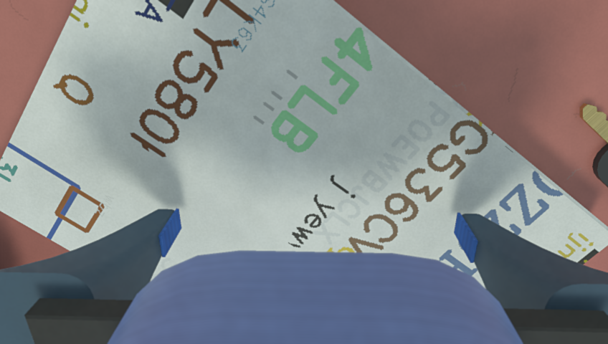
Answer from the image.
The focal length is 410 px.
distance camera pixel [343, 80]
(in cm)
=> Approximately 12.7cm.
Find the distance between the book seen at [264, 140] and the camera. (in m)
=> Approximately 0.135m.
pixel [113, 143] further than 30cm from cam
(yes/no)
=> No.
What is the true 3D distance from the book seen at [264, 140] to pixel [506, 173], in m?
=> Approximately 0.081m.
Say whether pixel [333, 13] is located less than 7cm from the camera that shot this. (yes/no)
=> No.
